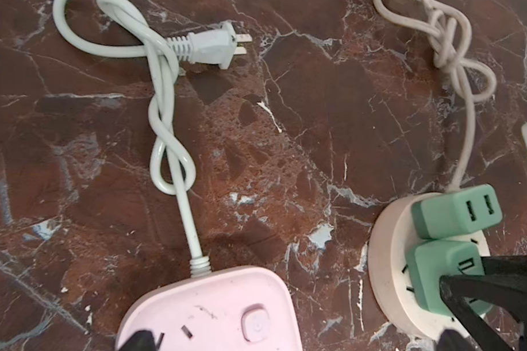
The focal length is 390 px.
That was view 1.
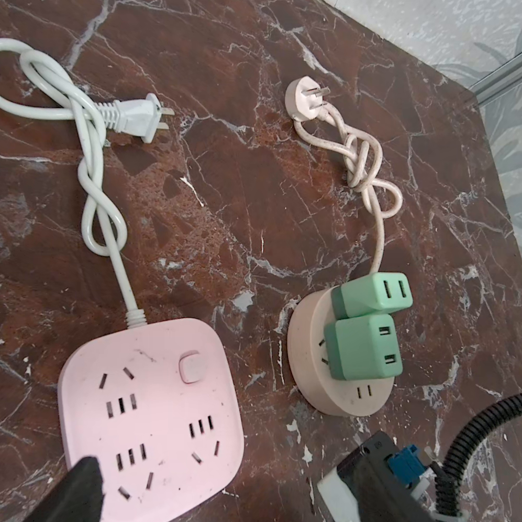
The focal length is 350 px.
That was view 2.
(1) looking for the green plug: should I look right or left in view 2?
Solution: right
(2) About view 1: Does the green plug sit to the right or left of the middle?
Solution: right
